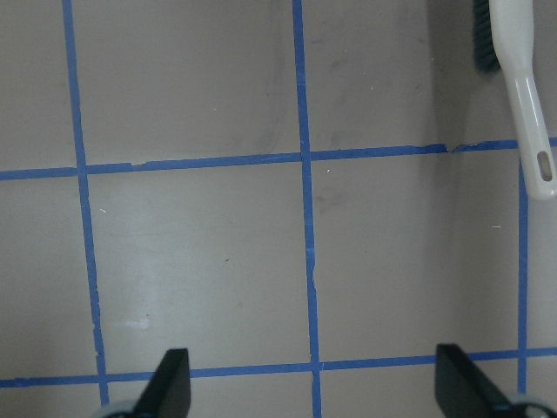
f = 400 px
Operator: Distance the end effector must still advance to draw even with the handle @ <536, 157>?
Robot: 209 millimetres
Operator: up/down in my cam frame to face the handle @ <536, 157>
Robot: Up
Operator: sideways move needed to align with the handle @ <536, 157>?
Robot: Right 213 millimetres
